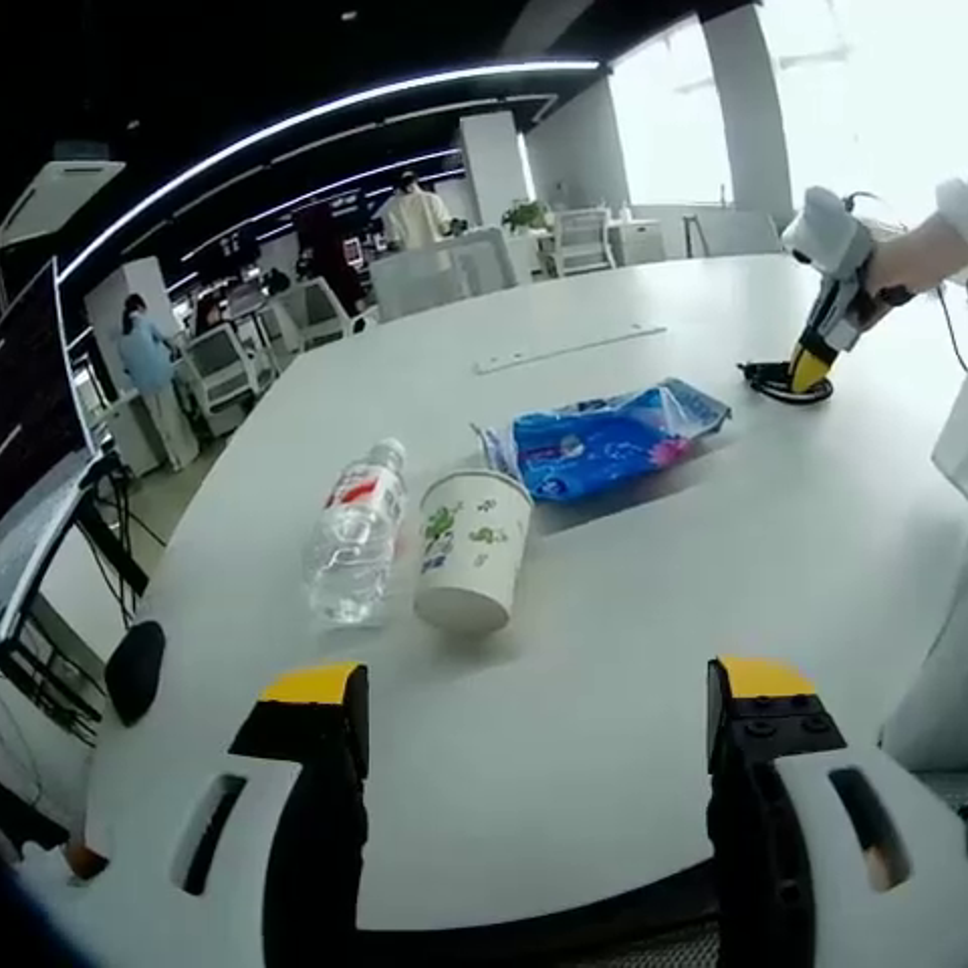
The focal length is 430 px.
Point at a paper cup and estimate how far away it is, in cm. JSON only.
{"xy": [476, 513], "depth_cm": 21.3}
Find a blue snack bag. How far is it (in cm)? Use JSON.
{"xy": [579, 448], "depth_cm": 29.0}
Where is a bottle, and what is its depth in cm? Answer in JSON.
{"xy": [351, 543], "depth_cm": 23.8}
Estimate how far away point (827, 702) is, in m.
0.14
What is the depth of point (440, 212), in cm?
243.4
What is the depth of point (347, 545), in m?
0.24
